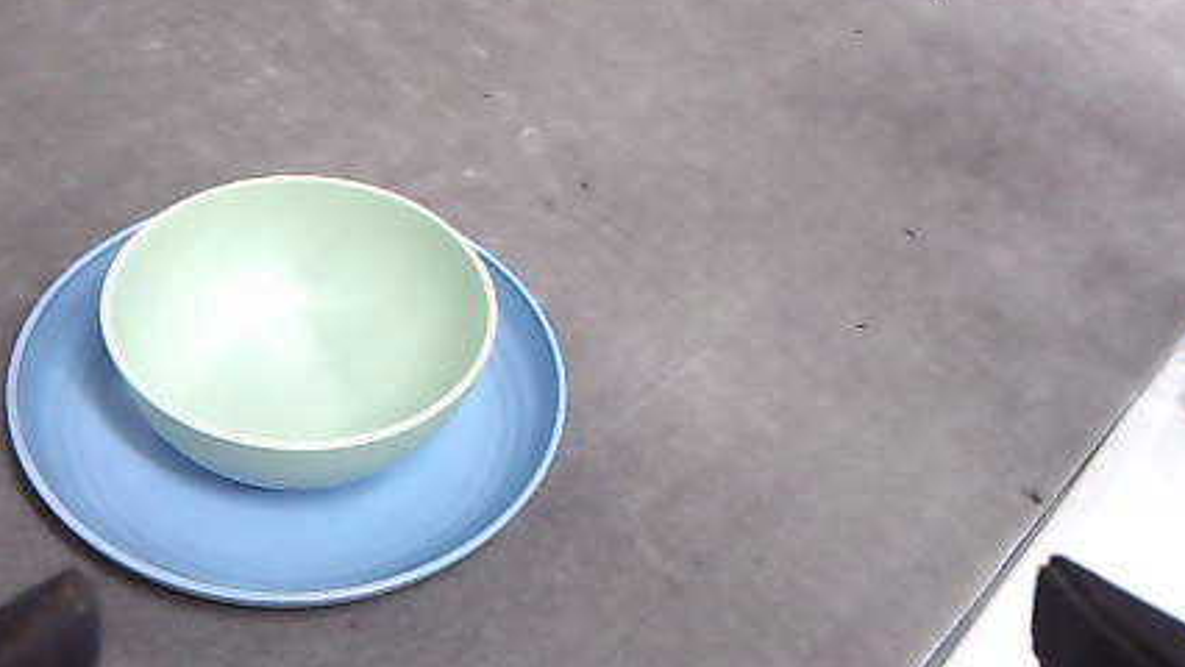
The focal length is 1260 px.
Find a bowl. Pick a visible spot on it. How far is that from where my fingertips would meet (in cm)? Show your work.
Where the fingertips would meet: pixel (581, 599), depth ≈ 12.3 cm
Bowl: pixel (293, 320), depth ≈ 51.3 cm
Forward = object depth - fingertip depth = 51.3 - 12.3 = 39.0 cm
Right of the fingertips ≈ -11.4 cm
Down from the fingertips ≈ -1.9 cm
Total distance = √(forward² + right² + down²) = √(39.0² + (-11.4)² + (-1.9)²) = 40.7 cm
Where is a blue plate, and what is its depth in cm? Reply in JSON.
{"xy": [212, 537], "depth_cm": 44.1}
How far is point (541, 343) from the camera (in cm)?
52.2
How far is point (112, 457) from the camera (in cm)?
45.9
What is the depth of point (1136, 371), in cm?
58.9
